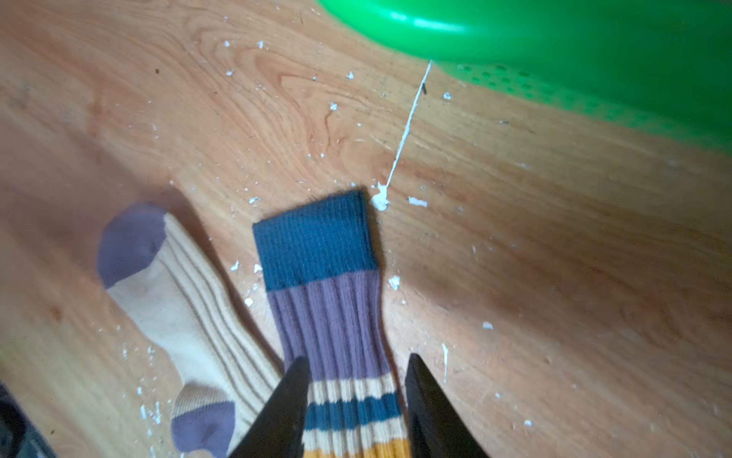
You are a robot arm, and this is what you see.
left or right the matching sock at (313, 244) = Left
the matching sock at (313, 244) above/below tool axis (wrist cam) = 10 millimetres up
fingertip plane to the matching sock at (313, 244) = 68 millimetres
